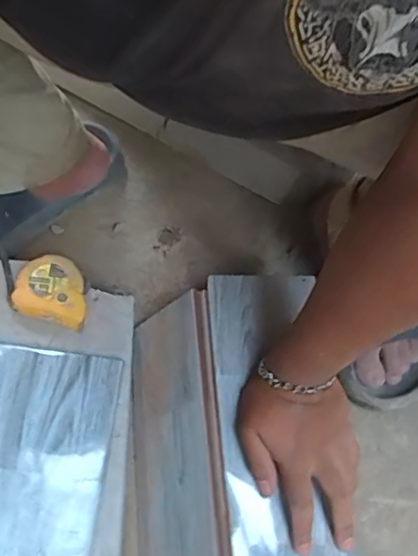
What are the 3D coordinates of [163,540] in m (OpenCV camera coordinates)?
(-0.043, 0.248, 0.478)

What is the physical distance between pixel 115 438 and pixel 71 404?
5.3 centimetres

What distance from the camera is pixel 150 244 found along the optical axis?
0.69m

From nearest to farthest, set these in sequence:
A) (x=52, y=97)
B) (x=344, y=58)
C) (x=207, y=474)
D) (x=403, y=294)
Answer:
(x=344, y=58)
(x=403, y=294)
(x=207, y=474)
(x=52, y=97)

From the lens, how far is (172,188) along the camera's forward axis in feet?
2.40

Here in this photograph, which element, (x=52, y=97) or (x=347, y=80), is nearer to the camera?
(x=347, y=80)

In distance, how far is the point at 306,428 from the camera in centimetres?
47.8

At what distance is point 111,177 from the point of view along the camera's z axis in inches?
28.28

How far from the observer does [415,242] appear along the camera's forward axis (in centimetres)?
33.3

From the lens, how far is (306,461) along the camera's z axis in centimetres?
47.2

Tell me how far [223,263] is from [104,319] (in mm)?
206

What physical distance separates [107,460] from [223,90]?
0.33 m

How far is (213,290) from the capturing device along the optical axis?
1.917 ft

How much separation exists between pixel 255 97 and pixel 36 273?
30.6cm

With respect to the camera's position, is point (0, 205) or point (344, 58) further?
point (0, 205)

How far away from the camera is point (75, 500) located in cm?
44.8

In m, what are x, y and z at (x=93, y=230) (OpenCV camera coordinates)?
(-0.147, -0.059, 0.691)

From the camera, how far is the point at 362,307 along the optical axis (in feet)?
1.24

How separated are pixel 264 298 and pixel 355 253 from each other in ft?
0.69

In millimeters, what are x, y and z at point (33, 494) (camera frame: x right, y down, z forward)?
(-155, 192, 446)

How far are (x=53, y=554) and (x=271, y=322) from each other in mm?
309

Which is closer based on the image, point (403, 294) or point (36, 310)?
point (403, 294)

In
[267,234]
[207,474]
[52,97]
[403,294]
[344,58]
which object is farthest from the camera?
[267,234]
